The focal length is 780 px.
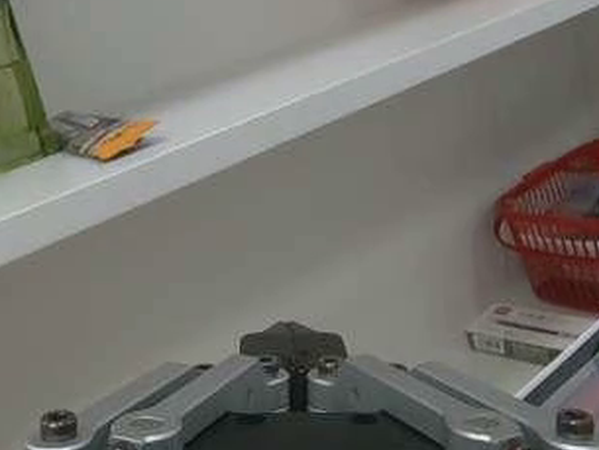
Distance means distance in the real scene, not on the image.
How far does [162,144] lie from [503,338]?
0.501 meters

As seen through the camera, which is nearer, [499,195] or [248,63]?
[248,63]

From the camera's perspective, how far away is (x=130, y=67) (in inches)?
22.69

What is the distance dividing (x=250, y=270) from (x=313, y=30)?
22.2 centimetres

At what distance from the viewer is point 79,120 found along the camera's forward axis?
438 mm

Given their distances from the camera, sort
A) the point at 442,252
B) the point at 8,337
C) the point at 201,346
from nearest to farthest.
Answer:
the point at 8,337, the point at 201,346, the point at 442,252

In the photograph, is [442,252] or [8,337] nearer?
[8,337]

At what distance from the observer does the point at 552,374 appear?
35.2 cm

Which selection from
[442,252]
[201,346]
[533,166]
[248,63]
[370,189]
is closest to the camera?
[248,63]

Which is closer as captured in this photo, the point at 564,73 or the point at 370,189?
the point at 370,189

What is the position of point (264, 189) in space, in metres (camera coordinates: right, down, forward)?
(-0.032, -0.031, 0.668)

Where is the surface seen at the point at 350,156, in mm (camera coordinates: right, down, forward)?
(47, -66, 729)

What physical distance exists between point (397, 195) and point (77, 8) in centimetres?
37.0

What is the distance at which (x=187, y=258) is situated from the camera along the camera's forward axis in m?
0.625

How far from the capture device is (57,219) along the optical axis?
1.025ft

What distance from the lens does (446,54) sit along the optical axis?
1.468ft

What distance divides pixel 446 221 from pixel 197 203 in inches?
12.26

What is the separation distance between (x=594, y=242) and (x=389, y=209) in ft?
0.634

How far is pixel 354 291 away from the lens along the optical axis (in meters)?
0.750

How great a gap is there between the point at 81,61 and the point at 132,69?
4.2 cm

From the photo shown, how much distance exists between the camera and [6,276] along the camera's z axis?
531 millimetres

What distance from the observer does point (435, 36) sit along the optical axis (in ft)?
1.556

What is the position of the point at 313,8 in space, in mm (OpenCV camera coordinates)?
(12, -195, 683)
